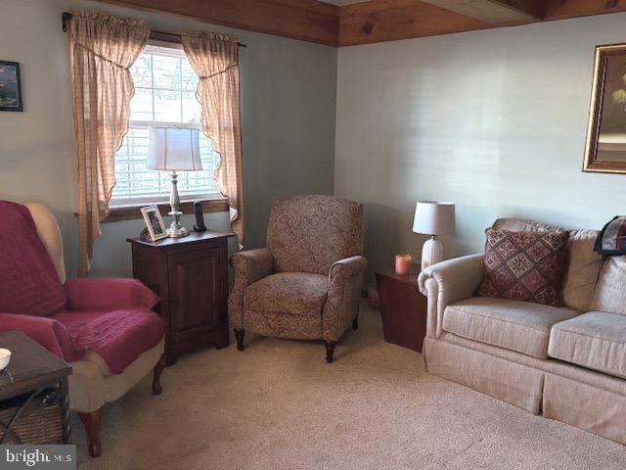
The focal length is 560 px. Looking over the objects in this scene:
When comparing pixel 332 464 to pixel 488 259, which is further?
pixel 488 259

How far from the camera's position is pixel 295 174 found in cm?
457

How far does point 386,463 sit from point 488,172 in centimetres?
225

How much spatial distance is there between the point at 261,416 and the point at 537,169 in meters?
2.35

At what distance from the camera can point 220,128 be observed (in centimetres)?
386

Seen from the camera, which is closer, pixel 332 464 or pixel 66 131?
pixel 332 464

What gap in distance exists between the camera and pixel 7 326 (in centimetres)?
225

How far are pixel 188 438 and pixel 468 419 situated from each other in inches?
54.5

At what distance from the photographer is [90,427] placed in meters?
2.44

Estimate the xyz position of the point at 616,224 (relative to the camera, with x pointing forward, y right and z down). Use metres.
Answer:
(3.10, 1.70, -0.06)

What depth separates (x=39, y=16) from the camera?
306cm

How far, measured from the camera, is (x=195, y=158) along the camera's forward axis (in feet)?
10.9

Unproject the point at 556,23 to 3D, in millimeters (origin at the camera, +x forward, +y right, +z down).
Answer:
(3461, 1515, -1314)

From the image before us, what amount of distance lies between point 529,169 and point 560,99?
1.57 ft

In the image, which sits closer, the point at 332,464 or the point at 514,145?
the point at 332,464

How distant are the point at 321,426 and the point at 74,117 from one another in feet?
7.21

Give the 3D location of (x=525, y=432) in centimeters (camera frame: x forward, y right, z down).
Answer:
(270, 103, 96)

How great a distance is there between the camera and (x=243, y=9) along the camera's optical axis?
12.8 feet

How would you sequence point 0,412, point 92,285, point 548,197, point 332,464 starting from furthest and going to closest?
point 548,197, point 92,285, point 332,464, point 0,412

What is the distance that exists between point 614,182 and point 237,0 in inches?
107

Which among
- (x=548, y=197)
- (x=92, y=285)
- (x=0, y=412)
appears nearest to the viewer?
(x=0, y=412)

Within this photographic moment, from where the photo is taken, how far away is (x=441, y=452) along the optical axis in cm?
252

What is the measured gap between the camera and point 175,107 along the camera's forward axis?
3770 millimetres
